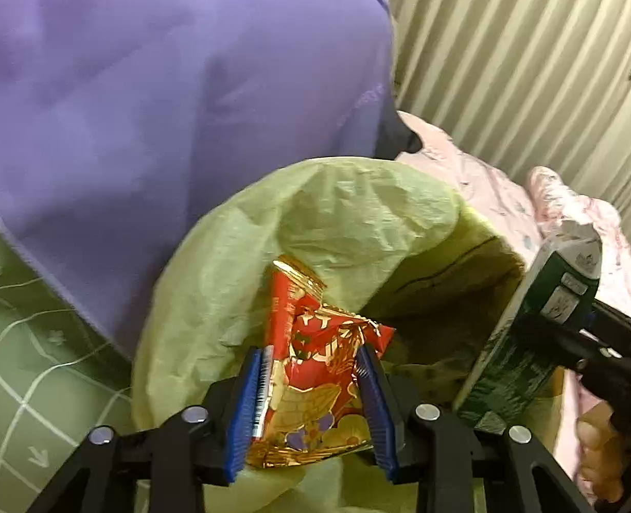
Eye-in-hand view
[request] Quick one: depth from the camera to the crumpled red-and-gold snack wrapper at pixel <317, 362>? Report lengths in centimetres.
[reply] Somewhere near 11.6 centimetres.
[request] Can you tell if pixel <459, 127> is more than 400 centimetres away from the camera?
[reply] no
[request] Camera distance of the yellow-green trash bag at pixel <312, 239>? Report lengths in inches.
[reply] Maybe 6.2 inches.
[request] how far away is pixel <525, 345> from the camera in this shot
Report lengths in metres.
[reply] 0.130 metres, roughly.
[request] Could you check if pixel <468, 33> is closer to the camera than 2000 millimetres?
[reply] yes
